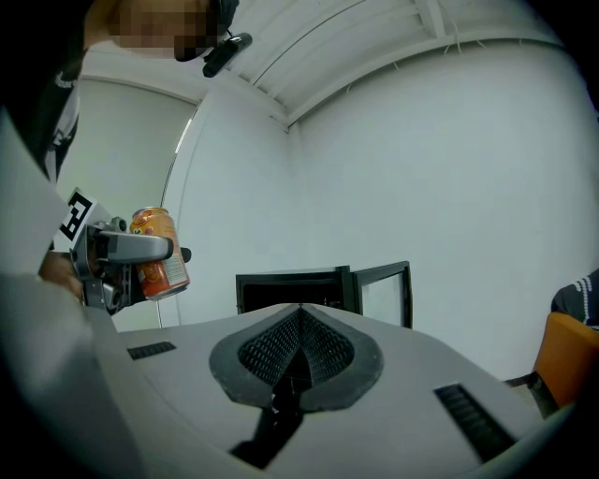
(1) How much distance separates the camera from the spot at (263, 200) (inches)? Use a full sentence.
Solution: From where the picture was taken, the spot at (263, 200) is about 42.9 in away.
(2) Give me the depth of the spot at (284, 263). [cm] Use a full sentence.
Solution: From where the picture was taken, the spot at (284, 263) is about 113.0 cm away.
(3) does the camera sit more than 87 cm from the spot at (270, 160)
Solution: yep
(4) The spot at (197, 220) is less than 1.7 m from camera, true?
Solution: yep
